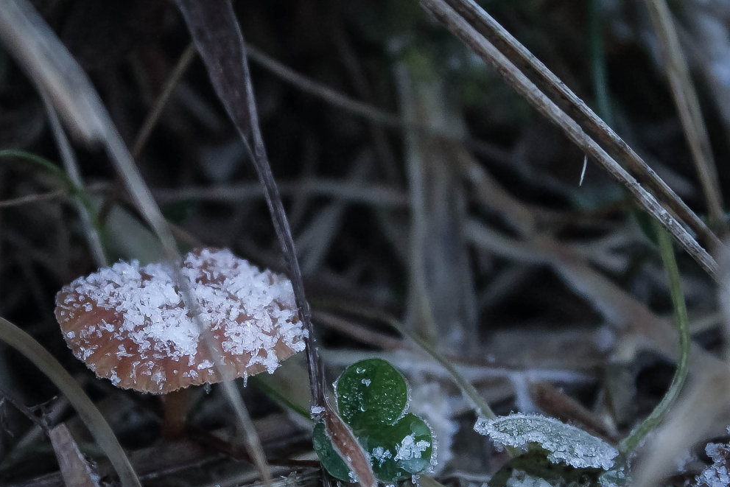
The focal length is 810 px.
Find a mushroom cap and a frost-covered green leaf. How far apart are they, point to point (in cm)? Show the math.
Mushroom cap: at (167, 331), depth ≈ 8.0 cm
Frost-covered green leaf: at (549, 440), depth ≈ 7.8 cm
Gap across the image ≈ 3.8 cm
Depth gap = 8.0 - 7.8 = 0.2 cm
Straight-line distance = sqrt(gap across the image^2 + depth gap^2) = sqrt(3.8^2 + 0.2^2) = 3.8 cm
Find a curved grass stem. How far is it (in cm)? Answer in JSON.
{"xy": [683, 346], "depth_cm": 8.8}
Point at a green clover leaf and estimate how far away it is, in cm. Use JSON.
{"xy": [377, 424], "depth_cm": 8.0}
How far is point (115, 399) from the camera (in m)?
0.104
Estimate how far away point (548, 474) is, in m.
0.082
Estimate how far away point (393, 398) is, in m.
0.081
